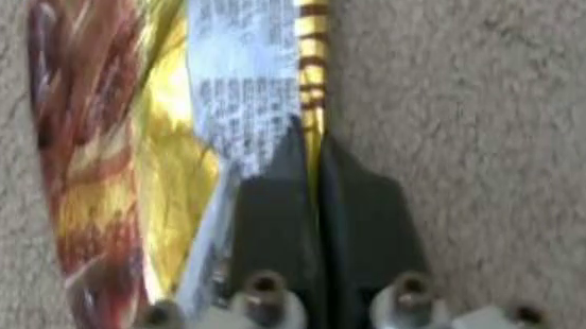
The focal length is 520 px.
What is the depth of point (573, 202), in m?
0.120
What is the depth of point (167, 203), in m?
0.128
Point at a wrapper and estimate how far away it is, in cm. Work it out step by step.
Location: (175, 17)
Opposite edges: (29, 71), (325, 71)
Span in the image = 325 - 29 = 296 px
Real span ≈ 7.8 cm
Depth = focal length · real span / span in the image = 520 · 7.8 / 296 = 13.7 cm
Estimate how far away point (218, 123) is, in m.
0.131
